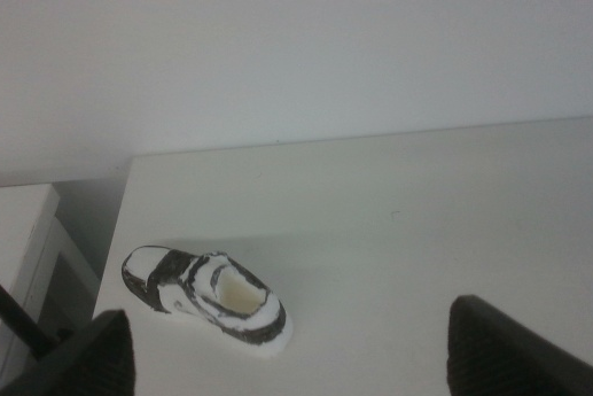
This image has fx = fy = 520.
[INFO] the pale cabinet-the shoe closer to camera: shoe
[INFO] the shoe aperture needed (inches): 2.2
[INFO] line length the pale cabinet at (13, 235) to the shoe at (208, 295) (inches): 11.4
